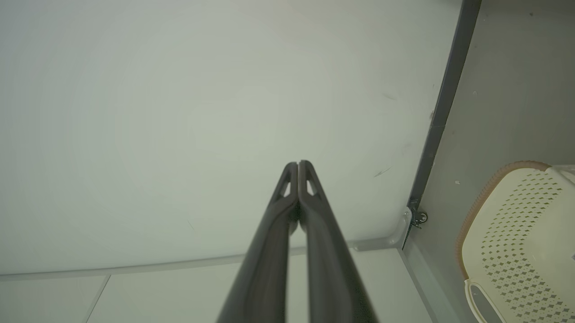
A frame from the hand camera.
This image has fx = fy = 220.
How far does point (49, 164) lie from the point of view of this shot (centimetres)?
60.1 cm

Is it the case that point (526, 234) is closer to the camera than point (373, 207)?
yes

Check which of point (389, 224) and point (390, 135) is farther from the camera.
point (389, 224)

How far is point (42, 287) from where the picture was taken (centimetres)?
80.6 cm

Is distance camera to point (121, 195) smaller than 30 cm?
no

